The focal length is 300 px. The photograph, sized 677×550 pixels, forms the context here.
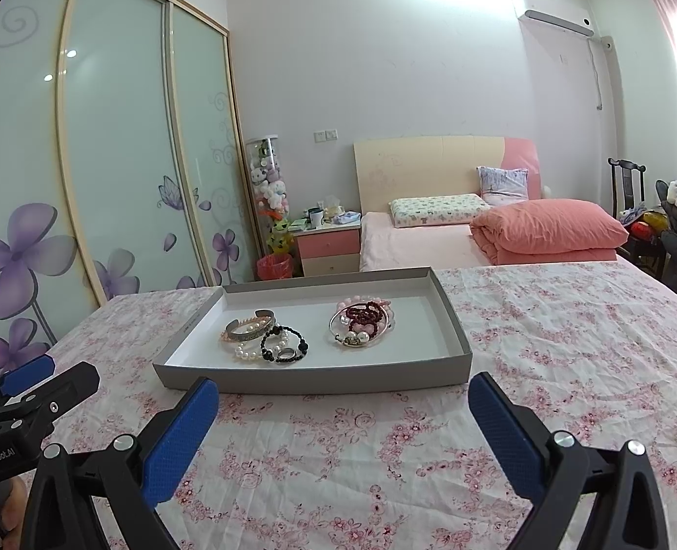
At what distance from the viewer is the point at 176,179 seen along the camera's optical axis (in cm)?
142.7

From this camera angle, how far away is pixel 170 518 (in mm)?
141

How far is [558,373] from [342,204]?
86.65 inches

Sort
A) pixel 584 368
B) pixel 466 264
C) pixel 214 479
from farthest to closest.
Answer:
pixel 466 264, pixel 584 368, pixel 214 479

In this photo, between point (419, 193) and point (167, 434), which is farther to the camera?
point (419, 193)

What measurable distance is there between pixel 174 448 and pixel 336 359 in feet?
0.821

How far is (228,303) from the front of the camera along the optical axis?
0.460 m

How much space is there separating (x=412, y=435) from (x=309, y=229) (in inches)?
76.97

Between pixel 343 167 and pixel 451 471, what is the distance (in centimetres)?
226.2

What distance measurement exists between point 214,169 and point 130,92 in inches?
34.37

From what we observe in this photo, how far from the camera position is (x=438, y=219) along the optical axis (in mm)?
1774

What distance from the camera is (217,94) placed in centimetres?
180.1

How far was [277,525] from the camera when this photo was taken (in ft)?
0.472

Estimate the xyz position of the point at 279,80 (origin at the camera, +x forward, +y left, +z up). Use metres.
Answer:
(1.983, 0.467, 1.532)

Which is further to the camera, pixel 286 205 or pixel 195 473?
pixel 286 205

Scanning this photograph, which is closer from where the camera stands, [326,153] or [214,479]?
[214,479]

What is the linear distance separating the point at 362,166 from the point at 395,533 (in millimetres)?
2222

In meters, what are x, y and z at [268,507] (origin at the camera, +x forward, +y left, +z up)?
(0.158, 0.049, -0.159)

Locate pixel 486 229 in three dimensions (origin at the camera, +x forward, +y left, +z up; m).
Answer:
(1.390, -0.750, 0.238)

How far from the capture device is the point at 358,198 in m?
2.294

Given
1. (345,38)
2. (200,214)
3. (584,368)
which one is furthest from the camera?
(345,38)

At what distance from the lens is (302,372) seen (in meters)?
0.249

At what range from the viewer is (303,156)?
221.0 cm
